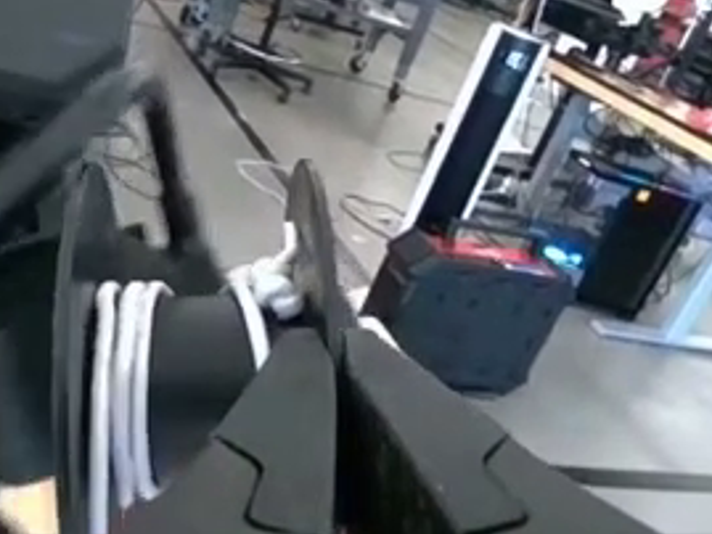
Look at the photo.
**Can you tell how far the point at (x=80, y=59) is from the camera?**
roughly 16 centimeters

**distance from camera to the point at (x=268, y=226)?**
roughly 302 centimeters

**How far is the point at (x=268, y=226) from the point at (x=567, y=43)?**
roughly 158 centimeters

**I need to know which is nearer the camera, the point at (x=403, y=186) or the point at (x=459, y=231).**
the point at (x=459, y=231)

**What's the z-distance of the point at (x=535, y=130) from the camera?**
roughly 383 centimeters

